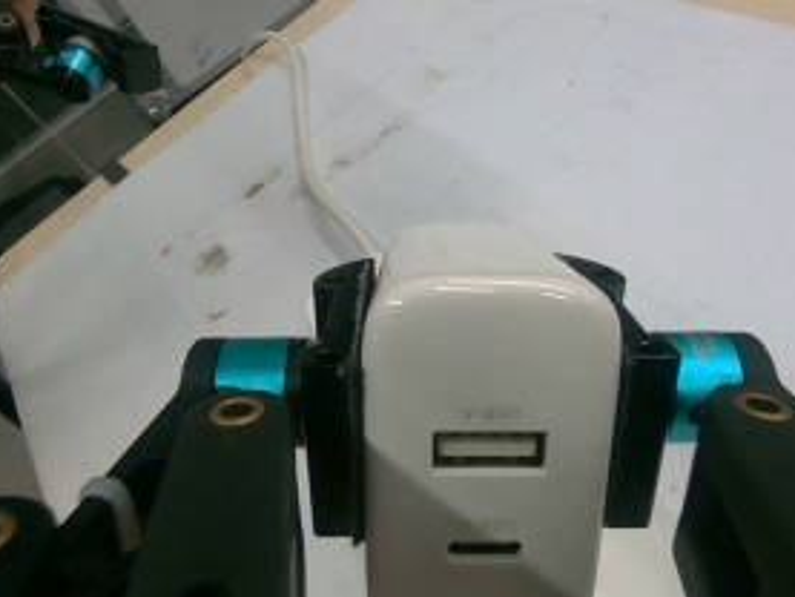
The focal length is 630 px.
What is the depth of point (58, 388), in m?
0.42
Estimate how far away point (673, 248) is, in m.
0.30
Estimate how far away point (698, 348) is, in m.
0.09
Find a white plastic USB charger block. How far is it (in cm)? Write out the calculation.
Location: (492, 334)
Edges: (365, 437), (609, 437)
Span in the image = 609 − 365 = 244 px
Physical span ≈ 3.3 cm
Depth = focal length × physical span ÷ span in the image = 630 × 3.3 ÷ 244 = 8.5 cm
